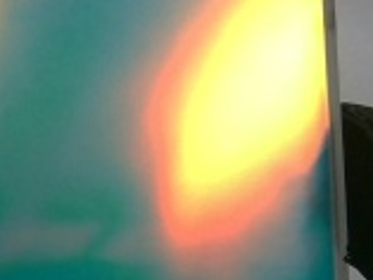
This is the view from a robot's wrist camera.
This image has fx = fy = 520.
Question: Estimate the camera's range to the surface at (215, 233). Measure in centimeters.
Answer: 8.3 cm

Question: Estimate the camera's range to the iridescent phone case near (131, 153). Measure in centimeters.
Answer: 8.2 cm

Question: Estimate the camera's range to the surface at (129, 38). Measure in centimeters.
Answer: 8.5 cm

Question: Estimate the camera's range to the surface at (255, 236). Measure in centimeters.
Answer: 8.5 cm

Question: Estimate the camera's range to the surface at (153, 20). Measure in centimeters.
Answer: 8.7 cm

Question: Estimate the camera's range to the surface at (51, 136). Measure in centimeters.
Answer: 8.0 cm

Question: What distance separates the surface at (51, 136) from the iridescent phone case near (131, 153) in centimeters?
Answer: 1.3 cm

Question: How far into the scene is the surface at (350, 186), counting from the camera in centimeters?
Answer: 8.9 cm

